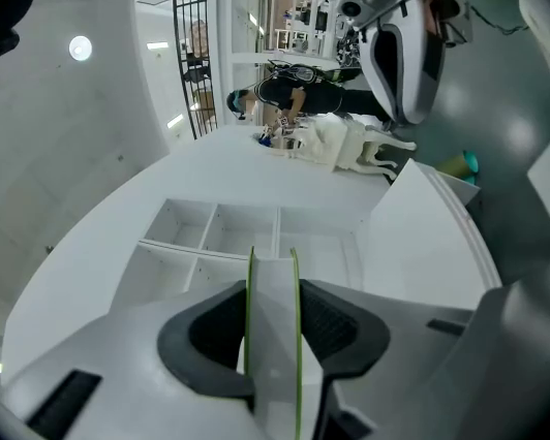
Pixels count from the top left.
[INFO] camera proximity the spot at [211, 143] vs the spot at [218, 130]: spot at [211, 143]
[INFO] dist the spot at [218, 130] to the spot at [344, 251] (feet): 7.2
[INFO] the spot at [226, 127] depth (from camera) (feet): 6.7
[INFO] range the spot at [226, 127] to the spot at [189, 104] (feet): 10.5
[INFO] farther from viewpoint the spot at [344, 251] vs the spot at [377, 142]: spot at [377, 142]
[INFO] measured depth of the spot at [302, 233] (feet): 3.2
[INFO] the spot at [189, 104] z-depth (feet): 11.9
